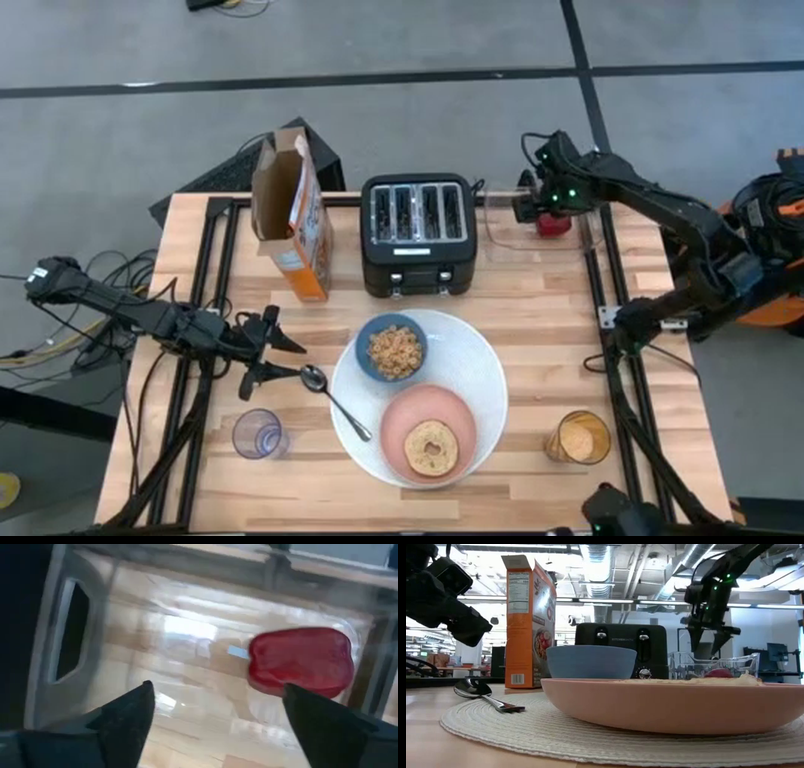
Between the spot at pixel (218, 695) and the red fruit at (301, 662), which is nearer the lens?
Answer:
The red fruit at (301, 662).
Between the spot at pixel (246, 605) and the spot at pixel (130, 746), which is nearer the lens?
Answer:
The spot at pixel (130, 746).
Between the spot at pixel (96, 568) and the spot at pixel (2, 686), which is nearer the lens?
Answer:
The spot at pixel (2, 686).
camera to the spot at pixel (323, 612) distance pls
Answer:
212 millimetres.
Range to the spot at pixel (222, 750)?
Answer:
225 millimetres.
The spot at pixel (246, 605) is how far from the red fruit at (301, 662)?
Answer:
89 millimetres.
